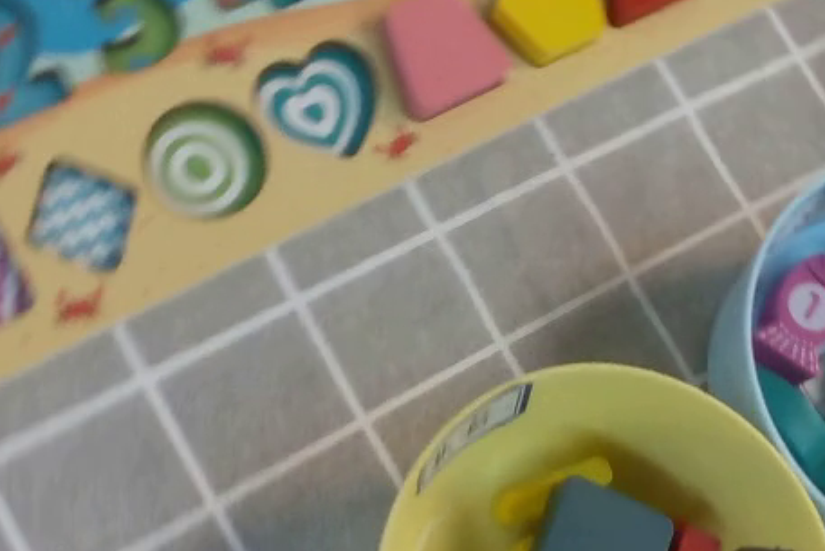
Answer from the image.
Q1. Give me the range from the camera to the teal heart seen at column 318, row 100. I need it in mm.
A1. roughly 323 mm

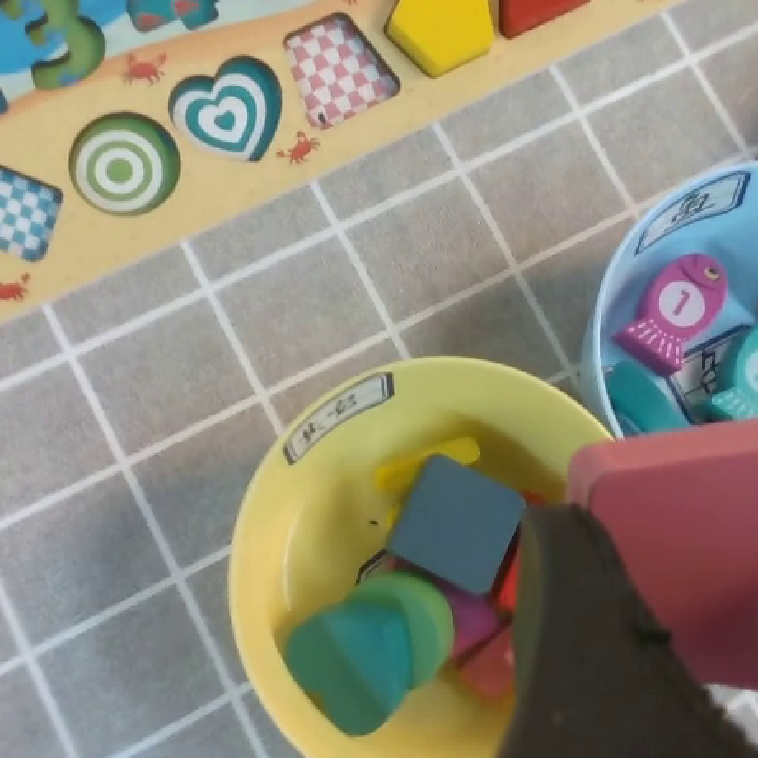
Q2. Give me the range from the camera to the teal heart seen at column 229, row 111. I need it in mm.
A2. roughly 329 mm

